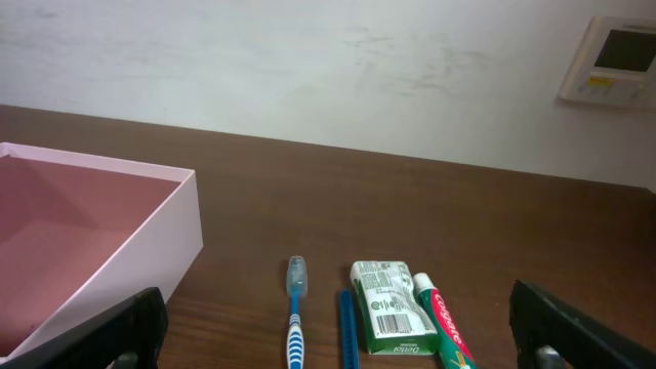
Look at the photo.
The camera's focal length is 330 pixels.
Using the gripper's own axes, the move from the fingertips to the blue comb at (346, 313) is 1 in to the right, 6 in down and 6 in forward.
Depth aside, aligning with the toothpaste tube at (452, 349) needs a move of 4 in to the right and 6 in down.
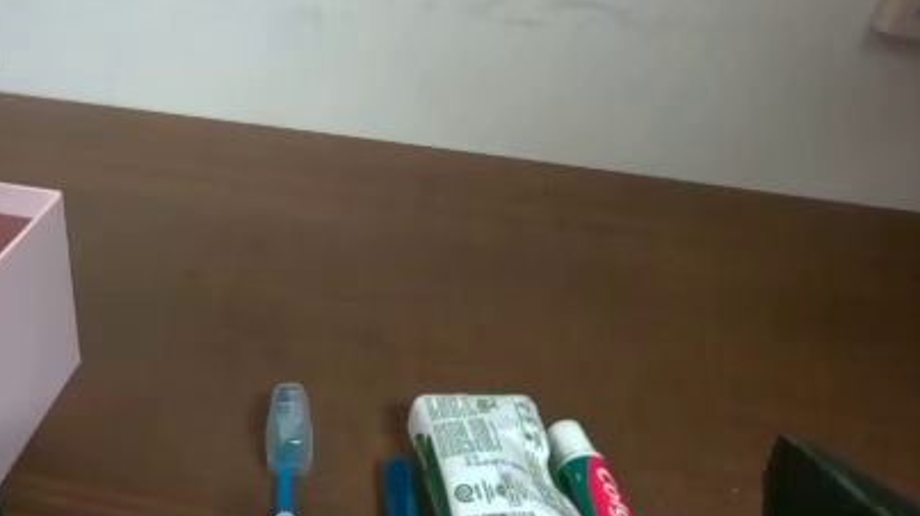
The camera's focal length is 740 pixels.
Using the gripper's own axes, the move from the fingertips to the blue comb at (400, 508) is 1 in to the right, 6 in down and 6 in forward.
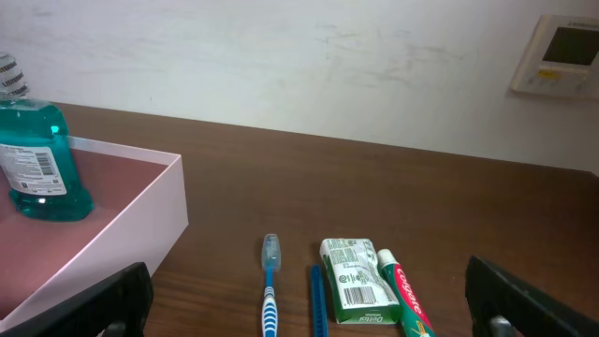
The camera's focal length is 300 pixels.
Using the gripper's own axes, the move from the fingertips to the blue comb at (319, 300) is 1 in to the right, 6 in down and 5 in forward.
